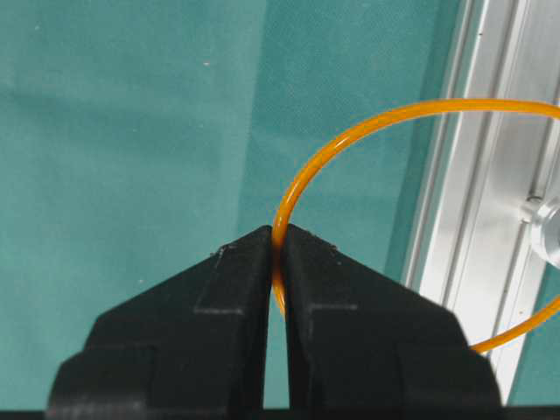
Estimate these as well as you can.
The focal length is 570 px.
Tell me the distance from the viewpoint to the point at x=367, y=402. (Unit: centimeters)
6.7
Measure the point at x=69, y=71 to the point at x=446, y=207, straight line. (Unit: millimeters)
191
